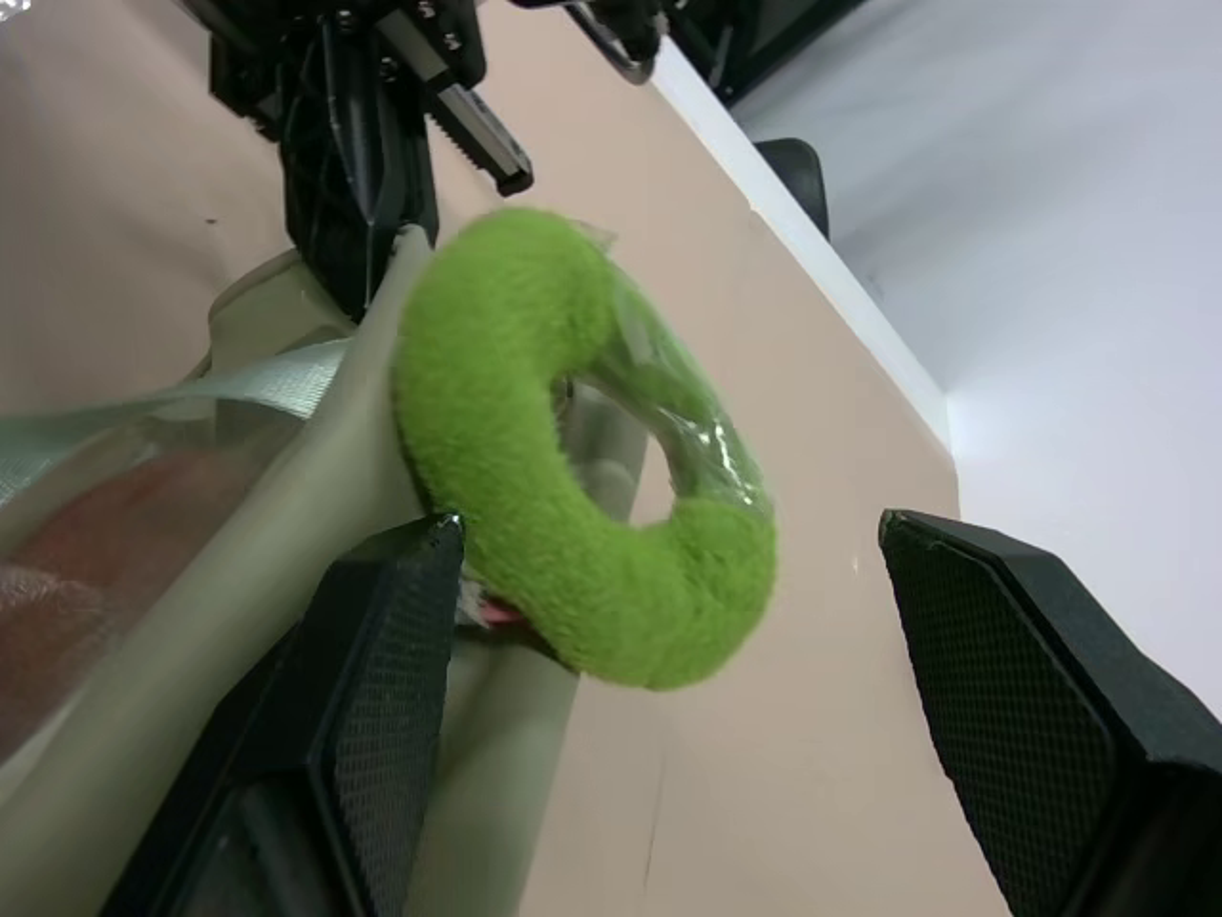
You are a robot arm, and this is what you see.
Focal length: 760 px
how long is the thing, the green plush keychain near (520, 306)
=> About 7.8 cm.
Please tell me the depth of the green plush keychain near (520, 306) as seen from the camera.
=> 11.3 cm.
